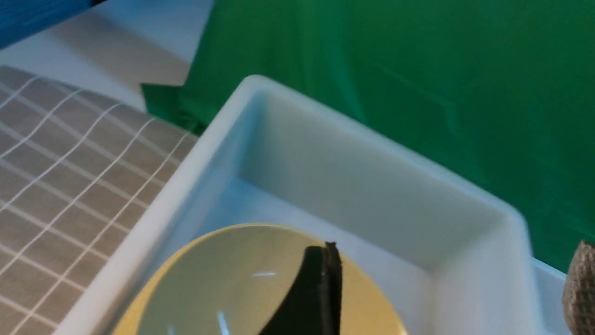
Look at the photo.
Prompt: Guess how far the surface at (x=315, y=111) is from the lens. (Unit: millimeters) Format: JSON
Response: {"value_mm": 517}

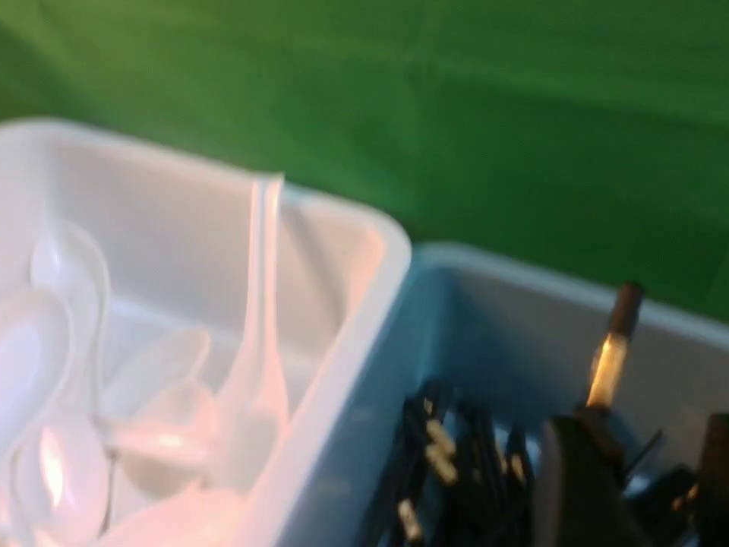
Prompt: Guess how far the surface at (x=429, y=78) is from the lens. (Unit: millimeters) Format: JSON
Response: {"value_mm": 298}

